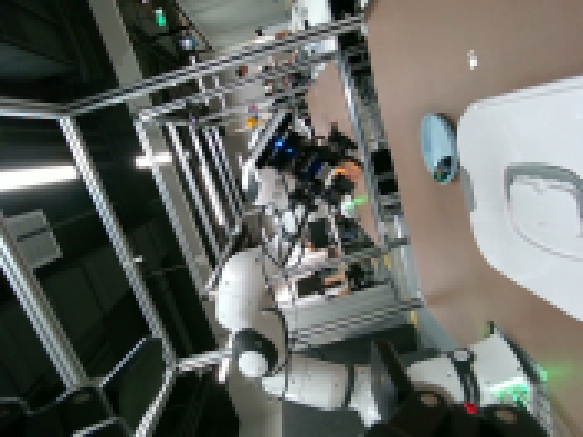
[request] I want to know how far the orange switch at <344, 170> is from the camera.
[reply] Roughly 57.5cm
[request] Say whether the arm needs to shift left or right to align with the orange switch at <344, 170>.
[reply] Right
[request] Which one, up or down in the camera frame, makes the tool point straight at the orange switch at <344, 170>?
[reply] Up
